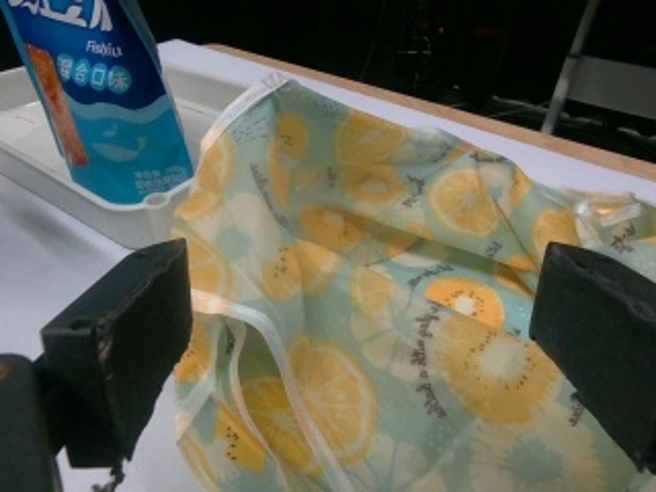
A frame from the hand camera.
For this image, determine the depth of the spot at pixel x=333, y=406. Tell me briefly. It's roughly 17.0 centimeters from the lens.
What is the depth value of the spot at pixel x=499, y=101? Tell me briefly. Roughly 200.0 centimeters.
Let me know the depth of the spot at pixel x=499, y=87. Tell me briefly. Close to 193.6 centimeters.
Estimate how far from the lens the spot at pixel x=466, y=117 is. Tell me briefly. Somewhere near 53.2 centimeters.
